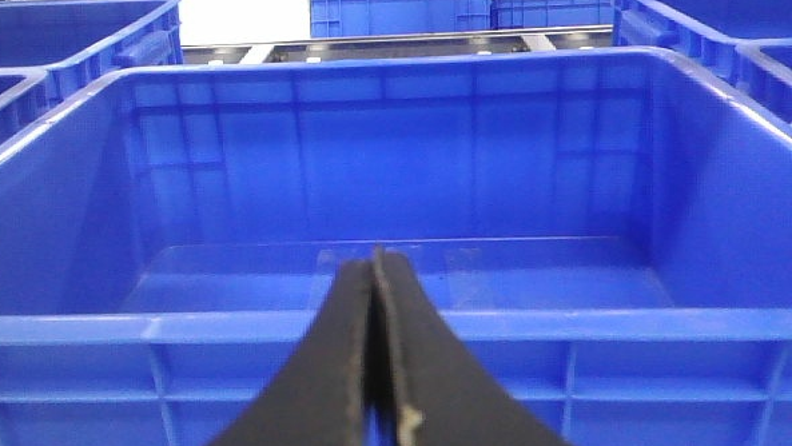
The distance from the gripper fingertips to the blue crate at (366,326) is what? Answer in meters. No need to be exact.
0.03m.

